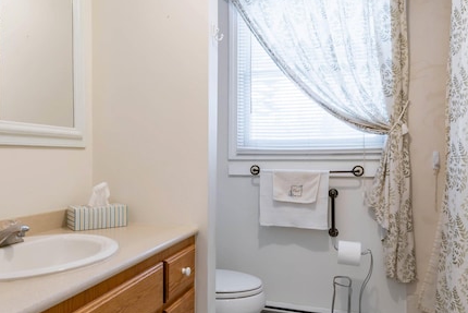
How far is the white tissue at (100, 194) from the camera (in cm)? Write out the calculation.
Opposite edges: (100, 182), (100, 206)
Real span ~ 9.9 cm
Apparent span = 206 - 182 = 24 px
Focal length ~ 350 px
Depth = focal length * real span / apparent span = 350 * 9.9 / 24 = 144.4 cm
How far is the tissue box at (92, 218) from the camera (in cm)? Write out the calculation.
Opposite edges: (65, 219), (127, 215)
Real span ~ 24.3 cm
Apparent span = sqrt((127 - 65)**2 + (219 - 215)**2) = 62 px
Depth = focal length * real span / apparent span = 350 * 24.3 / 62 = 137.2 cm
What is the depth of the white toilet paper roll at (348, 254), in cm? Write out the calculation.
Opposite edges: (349, 241), (349, 264)
Real span ~ 12.5 cm
Apparent span = 264 - 241 = 23 px
Depth = focal length * real span / apparent span = 350 * 12.5 / 23 = 190.2 cm
